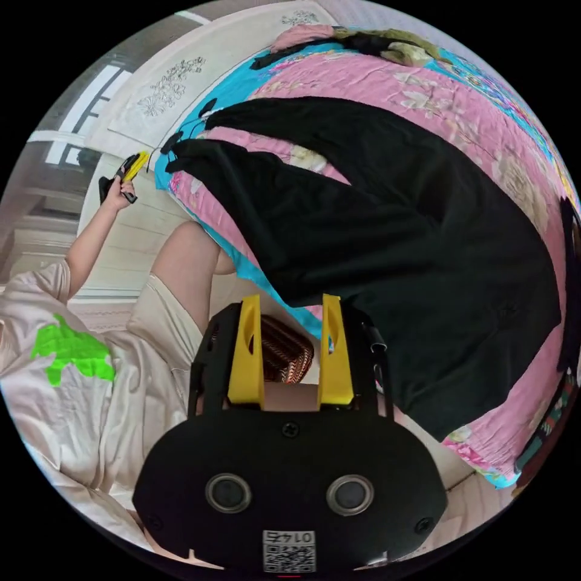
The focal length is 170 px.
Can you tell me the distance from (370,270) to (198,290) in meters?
0.357

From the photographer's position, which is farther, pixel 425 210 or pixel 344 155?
pixel 344 155

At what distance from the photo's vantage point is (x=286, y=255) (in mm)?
231

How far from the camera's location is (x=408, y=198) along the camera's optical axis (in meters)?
0.156

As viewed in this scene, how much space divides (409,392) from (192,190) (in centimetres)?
57.4

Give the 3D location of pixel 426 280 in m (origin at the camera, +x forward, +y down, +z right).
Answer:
(0.149, -0.018, 0.153)

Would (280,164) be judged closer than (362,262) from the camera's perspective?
No

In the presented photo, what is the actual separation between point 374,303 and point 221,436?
18.9cm

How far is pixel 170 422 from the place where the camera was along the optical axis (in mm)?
173

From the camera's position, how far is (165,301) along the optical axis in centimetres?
30.4

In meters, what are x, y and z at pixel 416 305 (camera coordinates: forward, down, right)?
(0.157, 0.010, 0.142)

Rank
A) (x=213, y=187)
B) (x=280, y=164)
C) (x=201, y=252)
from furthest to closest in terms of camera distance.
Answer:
(x=201, y=252) > (x=213, y=187) > (x=280, y=164)

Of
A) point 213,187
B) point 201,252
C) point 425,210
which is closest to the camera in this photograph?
point 425,210

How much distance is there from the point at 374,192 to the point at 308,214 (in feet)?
0.304

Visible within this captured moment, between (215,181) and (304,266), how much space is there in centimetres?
27.8

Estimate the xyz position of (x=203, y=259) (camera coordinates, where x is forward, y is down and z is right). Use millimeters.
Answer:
(386, -91, -210)

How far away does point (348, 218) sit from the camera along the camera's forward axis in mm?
188

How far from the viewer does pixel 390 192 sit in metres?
0.166

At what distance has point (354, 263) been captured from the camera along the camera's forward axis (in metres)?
0.184

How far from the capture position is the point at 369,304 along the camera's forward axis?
185mm

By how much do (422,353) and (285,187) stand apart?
28.8 cm

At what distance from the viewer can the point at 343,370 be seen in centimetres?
6.7

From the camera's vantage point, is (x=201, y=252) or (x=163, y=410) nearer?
(x=163, y=410)
